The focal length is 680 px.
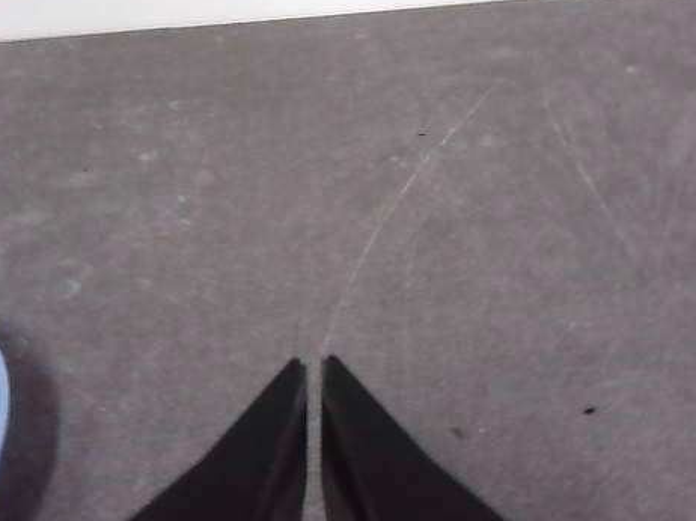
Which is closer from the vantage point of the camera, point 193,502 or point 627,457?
point 193,502

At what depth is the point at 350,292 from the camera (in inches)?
13.15

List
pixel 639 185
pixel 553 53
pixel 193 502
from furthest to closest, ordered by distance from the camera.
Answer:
pixel 553 53 > pixel 639 185 > pixel 193 502

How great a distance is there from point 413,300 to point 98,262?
0.166 metres

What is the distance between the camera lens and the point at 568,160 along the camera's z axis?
1.445ft

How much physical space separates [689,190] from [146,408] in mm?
327

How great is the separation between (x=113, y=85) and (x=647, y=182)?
410mm

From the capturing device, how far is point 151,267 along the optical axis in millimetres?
350

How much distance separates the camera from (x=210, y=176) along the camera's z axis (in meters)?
0.427

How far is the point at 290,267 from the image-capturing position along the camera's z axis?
35.0cm

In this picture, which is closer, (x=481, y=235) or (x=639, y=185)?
(x=481, y=235)

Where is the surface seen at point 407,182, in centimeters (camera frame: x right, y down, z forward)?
(3.7, -4.8, 41.8)

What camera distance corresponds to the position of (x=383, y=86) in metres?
0.542

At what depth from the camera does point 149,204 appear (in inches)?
15.76

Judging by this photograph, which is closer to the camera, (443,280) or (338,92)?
(443,280)

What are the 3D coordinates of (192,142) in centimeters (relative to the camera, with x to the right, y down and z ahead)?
(-10.9, -8.3, 46.7)

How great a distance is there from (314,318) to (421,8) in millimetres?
486

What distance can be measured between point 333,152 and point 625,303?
0.208 meters

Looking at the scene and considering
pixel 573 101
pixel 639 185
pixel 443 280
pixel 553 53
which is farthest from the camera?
pixel 553 53

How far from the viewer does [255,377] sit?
0.948 ft

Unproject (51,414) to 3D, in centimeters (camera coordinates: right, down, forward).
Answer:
(-11.9, 6.2, 27.2)

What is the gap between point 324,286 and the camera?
33.7cm

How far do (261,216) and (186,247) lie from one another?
1.93 inches
